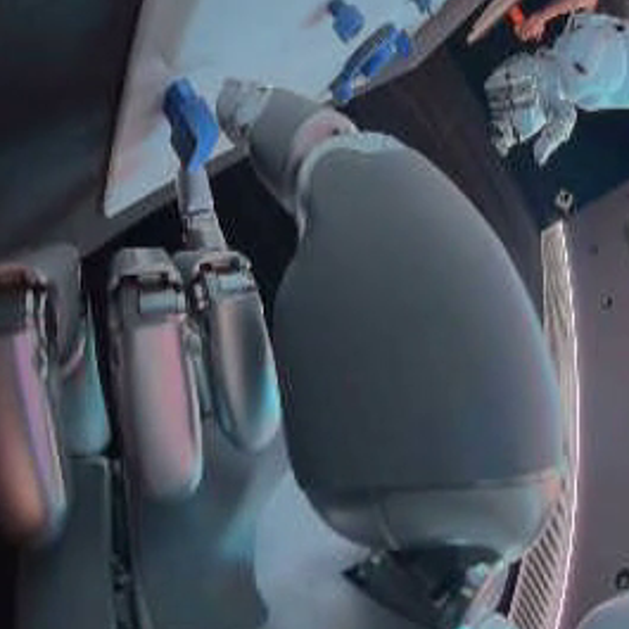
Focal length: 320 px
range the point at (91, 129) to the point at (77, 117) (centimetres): 1.2
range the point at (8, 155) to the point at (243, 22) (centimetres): 10.0
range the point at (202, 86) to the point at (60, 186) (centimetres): 8.4
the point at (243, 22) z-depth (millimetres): 91
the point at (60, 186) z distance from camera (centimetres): 12.0
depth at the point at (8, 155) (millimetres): 77
